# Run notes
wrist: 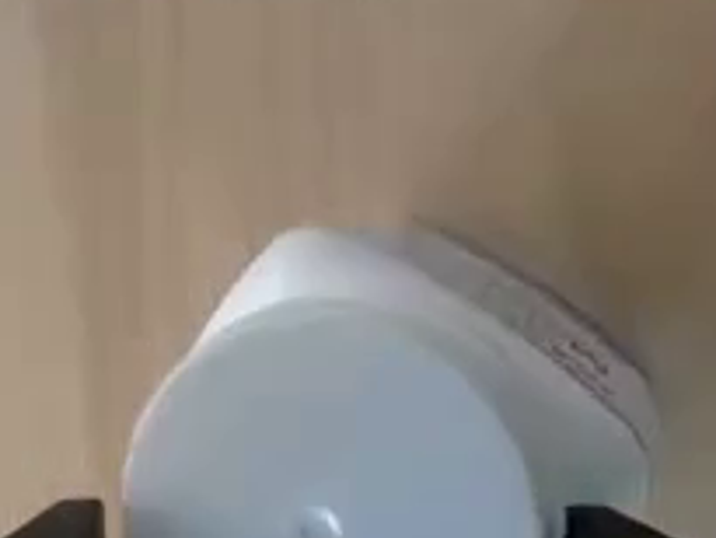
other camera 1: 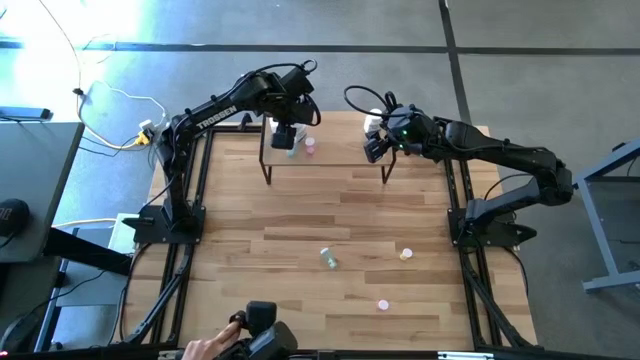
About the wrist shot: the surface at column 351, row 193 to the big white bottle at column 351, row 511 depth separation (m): 0.08
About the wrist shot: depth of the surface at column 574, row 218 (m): 0.17
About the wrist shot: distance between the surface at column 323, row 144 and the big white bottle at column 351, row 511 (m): 0.09
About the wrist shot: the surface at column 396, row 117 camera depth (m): 0.18
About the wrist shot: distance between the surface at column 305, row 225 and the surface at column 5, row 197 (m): 0.05
